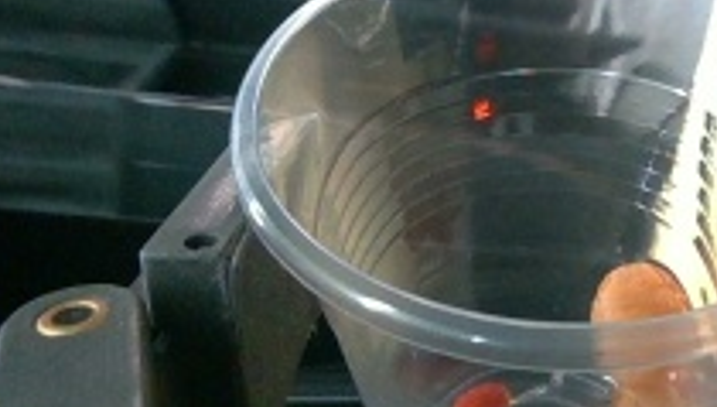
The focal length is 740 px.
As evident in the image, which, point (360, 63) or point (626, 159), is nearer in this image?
point (360, 63)

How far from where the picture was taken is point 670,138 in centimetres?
12.0

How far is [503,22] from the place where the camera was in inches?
4.73

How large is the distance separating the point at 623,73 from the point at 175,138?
4.390 ft

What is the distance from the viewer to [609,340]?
6.1 cm

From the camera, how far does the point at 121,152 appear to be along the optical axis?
1436 mm

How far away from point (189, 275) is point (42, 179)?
2.252 meters

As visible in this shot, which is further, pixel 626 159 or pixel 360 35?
pixel 626 159

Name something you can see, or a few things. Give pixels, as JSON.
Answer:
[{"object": "clear cup", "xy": [558, 254]}]

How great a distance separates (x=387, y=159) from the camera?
0.419ft

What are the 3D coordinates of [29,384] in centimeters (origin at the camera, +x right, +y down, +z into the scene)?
(-2.7, 1.5, 6.7)

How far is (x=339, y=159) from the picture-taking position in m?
0.113

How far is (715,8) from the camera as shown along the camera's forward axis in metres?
0.096

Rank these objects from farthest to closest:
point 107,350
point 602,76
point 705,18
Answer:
point 602,76 > point 705,18 > point 107,350

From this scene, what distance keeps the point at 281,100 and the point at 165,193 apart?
140.1 centimetres

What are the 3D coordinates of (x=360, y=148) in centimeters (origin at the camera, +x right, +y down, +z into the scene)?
(0.1, -0.9, 11.9)

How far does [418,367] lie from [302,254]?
0.59 inches

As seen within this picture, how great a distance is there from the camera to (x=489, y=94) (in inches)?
5.17
